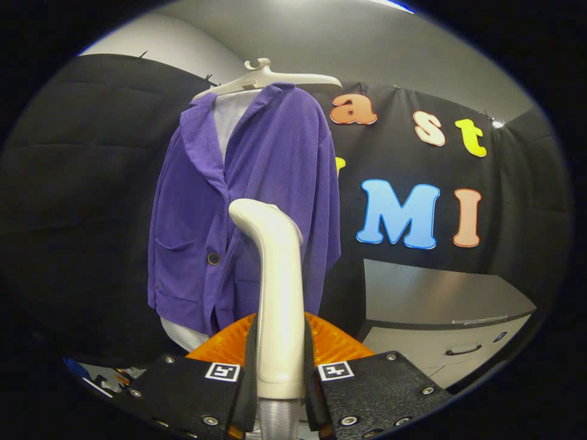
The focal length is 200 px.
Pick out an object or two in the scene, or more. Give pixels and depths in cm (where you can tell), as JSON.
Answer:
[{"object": "jacket", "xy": [281, 159], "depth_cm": 30.3}, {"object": "cream hanger", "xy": [273, 78]}, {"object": "dark button", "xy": [213, 258], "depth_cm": 29.1}, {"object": "steamer", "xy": [277, 293], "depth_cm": 11.6}]

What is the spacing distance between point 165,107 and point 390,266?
1.261m

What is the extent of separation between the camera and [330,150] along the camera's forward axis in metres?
0.318

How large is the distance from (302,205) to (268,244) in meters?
0.166

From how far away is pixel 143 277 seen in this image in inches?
28.62

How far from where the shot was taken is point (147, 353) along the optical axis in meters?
0.688

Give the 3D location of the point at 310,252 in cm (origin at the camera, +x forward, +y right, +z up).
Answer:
(31.2, 2.7, -5.8)

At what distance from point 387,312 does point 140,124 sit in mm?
1159

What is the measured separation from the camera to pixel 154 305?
1.168ft

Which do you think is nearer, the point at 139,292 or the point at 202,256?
the point at 202,256

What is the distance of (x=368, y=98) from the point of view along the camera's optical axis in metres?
0.810

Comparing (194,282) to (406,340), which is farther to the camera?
(194,282)

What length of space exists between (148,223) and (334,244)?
85.0 centimetres

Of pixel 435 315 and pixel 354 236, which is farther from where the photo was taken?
pixel 354 236

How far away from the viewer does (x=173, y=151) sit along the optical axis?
1.106ft

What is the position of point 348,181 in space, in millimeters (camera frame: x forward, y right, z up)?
(819, 234, 187)

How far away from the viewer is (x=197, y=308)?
305mm

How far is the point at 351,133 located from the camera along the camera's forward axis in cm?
82.8
